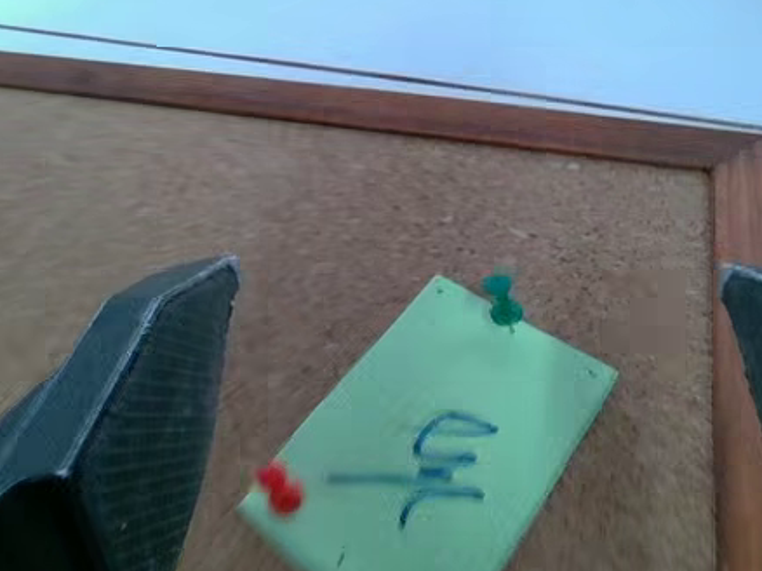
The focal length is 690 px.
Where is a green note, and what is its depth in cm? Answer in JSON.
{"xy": [435, 451], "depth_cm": 15.2}
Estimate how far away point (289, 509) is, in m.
0.146
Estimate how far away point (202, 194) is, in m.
0.209
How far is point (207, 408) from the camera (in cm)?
8.8
